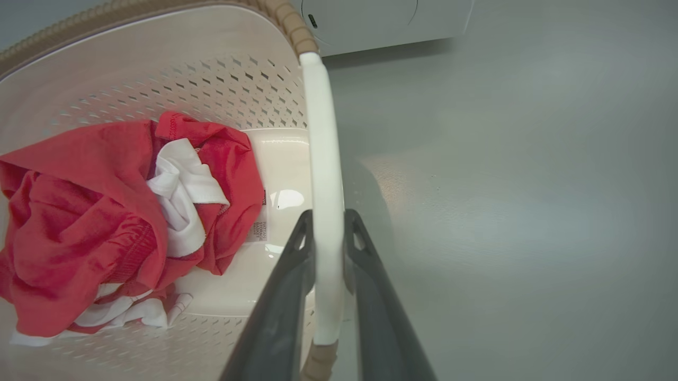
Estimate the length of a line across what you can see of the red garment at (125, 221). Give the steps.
Real span ≈ 13.6 cm
Edges: (90, 126), (150, 288)
Span in pixels = √((150 - 90)² + (288 - 126)²) = 173 px
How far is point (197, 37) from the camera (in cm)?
16.7
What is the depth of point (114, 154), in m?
0.195
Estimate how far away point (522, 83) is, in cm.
21.5
